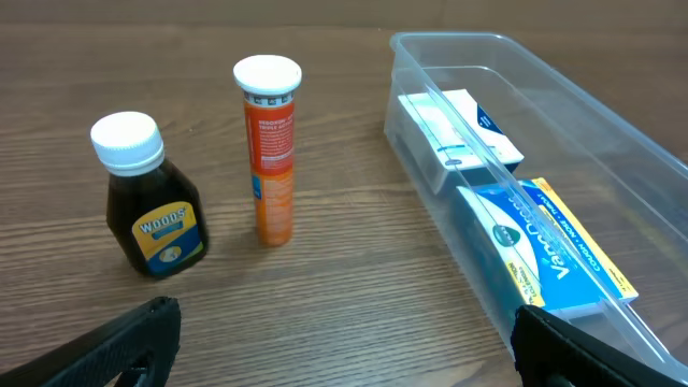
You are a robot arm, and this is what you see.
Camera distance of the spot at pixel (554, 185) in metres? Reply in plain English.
Estimated at 0.326 m.

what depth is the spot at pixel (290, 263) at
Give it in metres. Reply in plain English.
0.255 m or so.

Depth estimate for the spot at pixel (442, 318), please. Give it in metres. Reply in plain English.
Looks like 0.238 m.

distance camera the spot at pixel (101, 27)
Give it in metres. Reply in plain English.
0.479 m, roughly.

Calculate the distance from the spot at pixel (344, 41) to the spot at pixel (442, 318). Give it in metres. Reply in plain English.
approx 0.439 m

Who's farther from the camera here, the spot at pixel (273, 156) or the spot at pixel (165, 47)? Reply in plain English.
The farther one is the spot at pixel (165, 47).

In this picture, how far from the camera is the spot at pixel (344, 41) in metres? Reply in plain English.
The spot at pixel (344, 41) sits about 0.532 m away.

